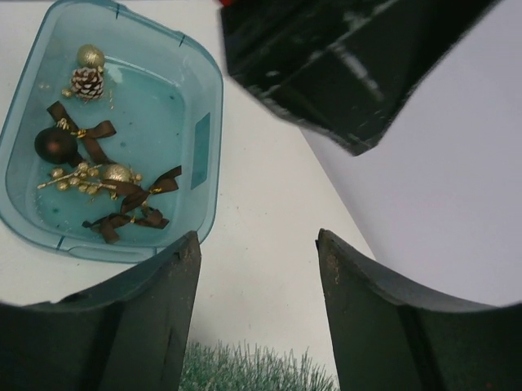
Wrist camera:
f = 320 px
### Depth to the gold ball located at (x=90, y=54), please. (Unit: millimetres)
472 mm

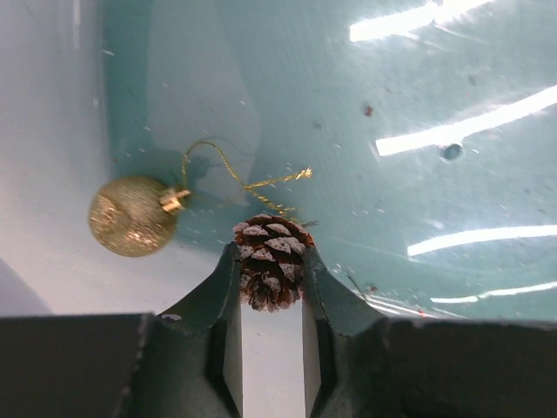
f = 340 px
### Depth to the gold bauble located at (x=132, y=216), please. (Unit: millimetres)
144 mm

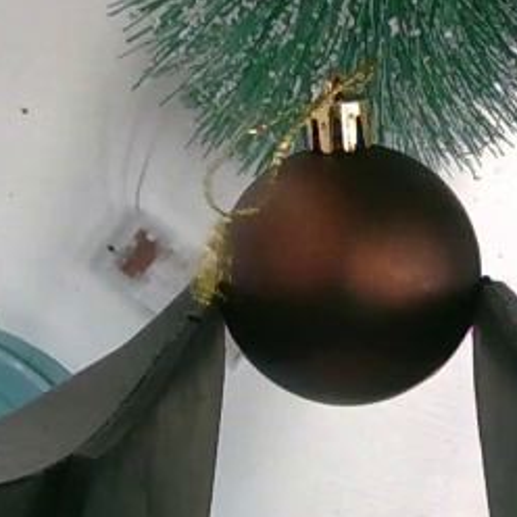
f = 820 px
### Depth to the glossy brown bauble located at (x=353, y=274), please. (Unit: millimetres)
130 mm

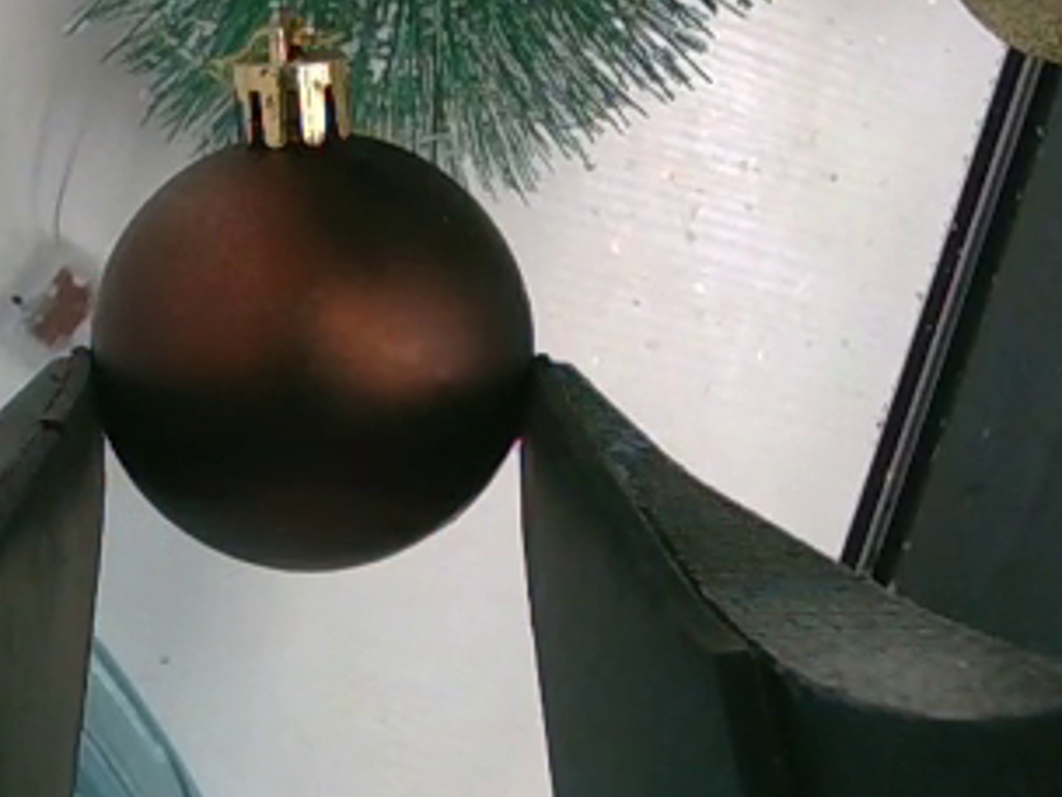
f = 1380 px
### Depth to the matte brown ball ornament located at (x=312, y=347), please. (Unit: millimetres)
129 mm

